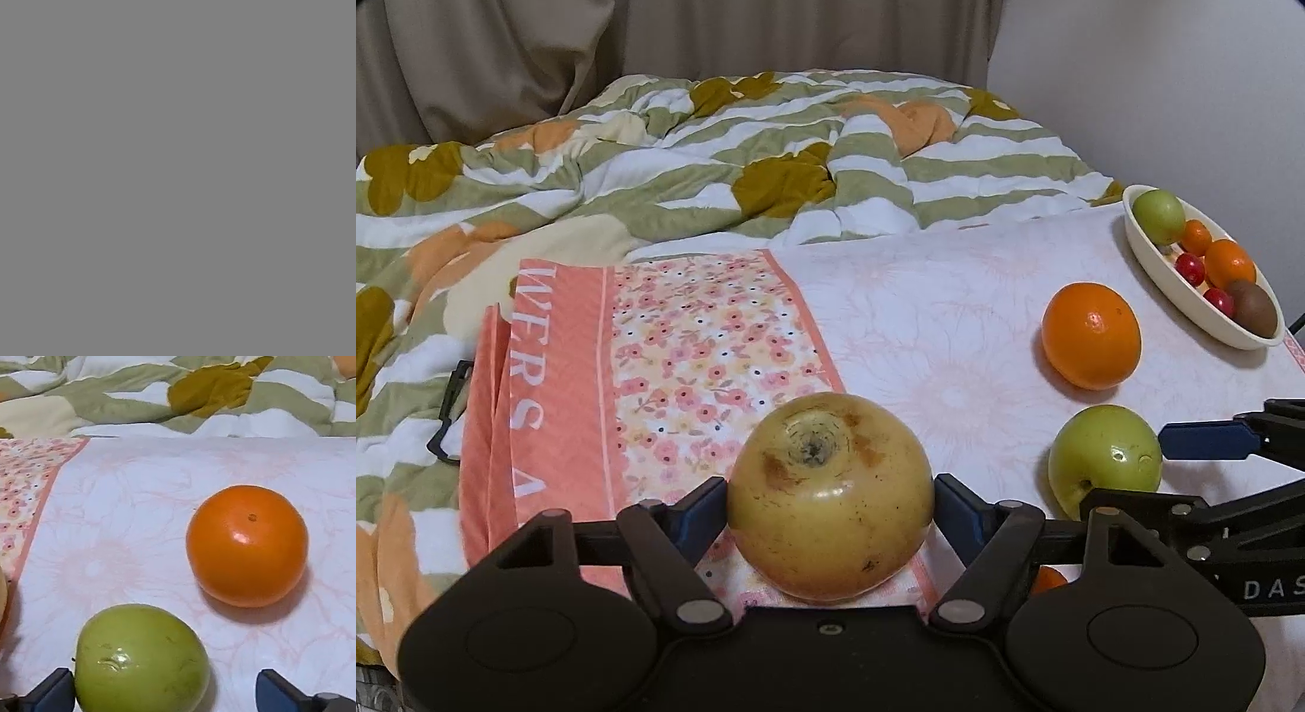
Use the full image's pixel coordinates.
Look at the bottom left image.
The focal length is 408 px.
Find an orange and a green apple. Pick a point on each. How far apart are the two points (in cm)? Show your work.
Orange: at (247, 546), depth ≈ 17.1 cm
Green apple: at (141, 670), depth ≈ 14.4 cm
Gap across the image ≈ 6.4 cm
Depth gap = 17.1 − 14.4 = 2.7 cm
Total distance = √(gap across the image² + depth gap²) = √(6.4² + 2.7²) = 6.9 cm
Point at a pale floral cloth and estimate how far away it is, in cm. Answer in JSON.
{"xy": [347, 583], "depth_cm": 19.8}
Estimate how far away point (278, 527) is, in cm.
17.1
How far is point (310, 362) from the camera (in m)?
0.587
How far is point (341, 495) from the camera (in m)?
0.230
